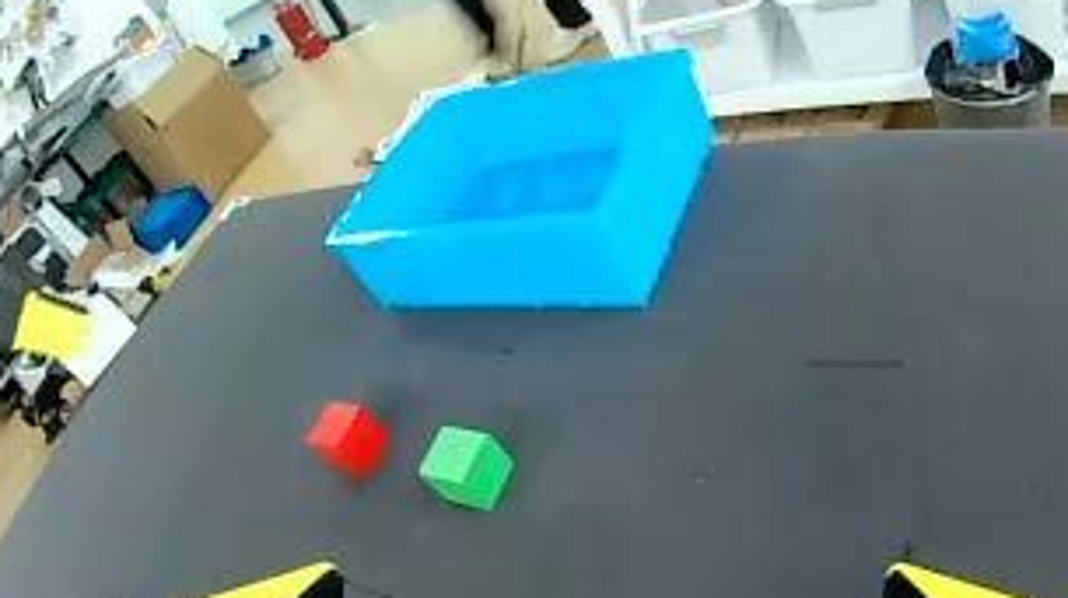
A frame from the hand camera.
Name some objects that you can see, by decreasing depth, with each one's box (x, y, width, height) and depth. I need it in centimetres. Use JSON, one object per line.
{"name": "brown cardboard box", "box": [105, 49, 165, 154], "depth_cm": 281.9}
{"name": "black trash can", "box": [924, 38, 130, 91], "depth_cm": 116.3}
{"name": "blue plastic box", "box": [326, 49, 388, 259], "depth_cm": 52.5}
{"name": "red cube", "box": [308, 402, 81, 77], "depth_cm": 39.8}
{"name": "green cube", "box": [420, 427, 95, 84], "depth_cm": 34.5}

